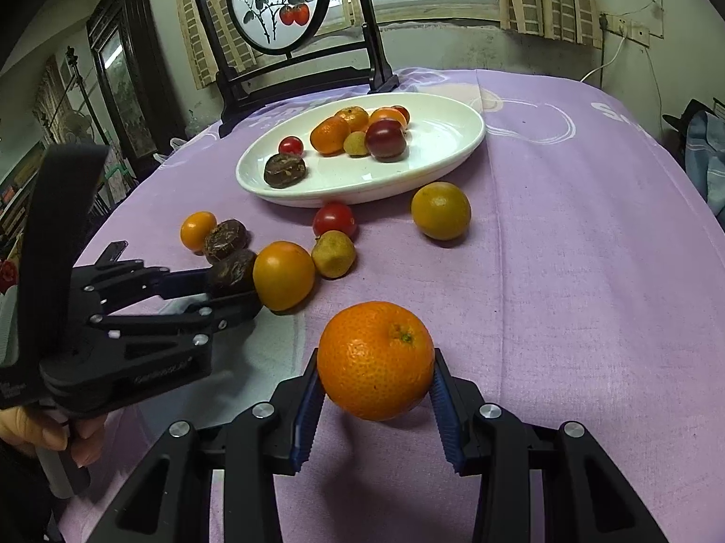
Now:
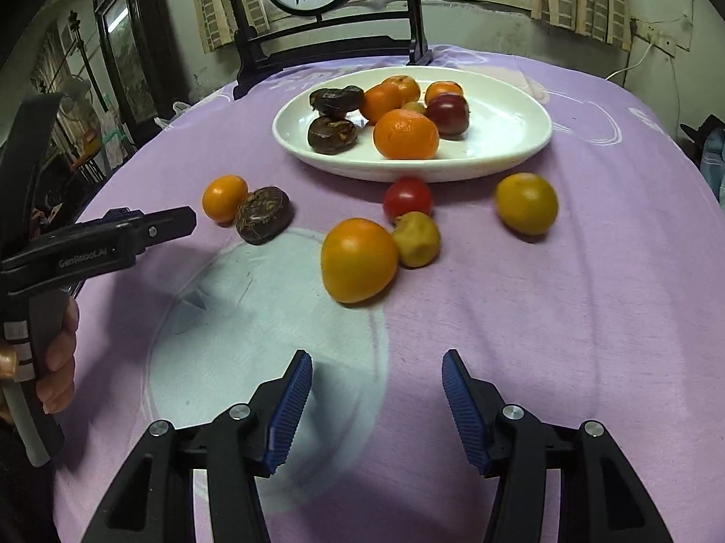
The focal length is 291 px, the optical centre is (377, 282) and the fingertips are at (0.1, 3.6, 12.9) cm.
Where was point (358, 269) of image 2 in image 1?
[279, 283]
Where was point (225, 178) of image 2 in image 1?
[198, 214]
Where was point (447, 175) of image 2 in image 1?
[370, 195]
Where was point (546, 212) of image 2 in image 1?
[455, 218]
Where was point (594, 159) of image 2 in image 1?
[536, 158]
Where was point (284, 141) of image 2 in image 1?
[242, 181]
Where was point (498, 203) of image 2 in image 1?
[413, 215]
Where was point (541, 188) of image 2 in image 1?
[450, 195]
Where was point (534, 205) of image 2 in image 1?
[442, 212]
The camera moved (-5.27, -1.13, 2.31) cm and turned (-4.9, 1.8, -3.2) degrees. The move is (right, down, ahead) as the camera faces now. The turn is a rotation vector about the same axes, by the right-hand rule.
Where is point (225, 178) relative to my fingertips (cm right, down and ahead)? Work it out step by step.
In image 1: (198, 214)
Lens distortion: too large to triangulate
Depth by eye ≈ 19.1 cm
Right of the camera ≈ -11.7 cm
Down from the camera ≈ -8.0 cm
From the fingertips = (right, down, depth) - fingertips = (-11.7, -8.0, 19.1) - (0.1, 3.6, 12.9) = (-11.8, -11.6, 6.2) cm
Between the fingers? no
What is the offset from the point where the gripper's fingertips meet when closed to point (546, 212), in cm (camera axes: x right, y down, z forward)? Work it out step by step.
In image 1: (455, 218)
Lens distortion: too large to triangulate
Depth by eye ≈ 14.1 cm
Right of the camera ≈ 9.5 cm
Down from the camera ≈ -4.0 cm
From the fingertips = (right, down, depth) - fingertips = (9.5, -4.0, 14.1) - (0.1, 3.6, 12.9) = (9.4, -7.6, 1.2) cm
Between the fingers? no
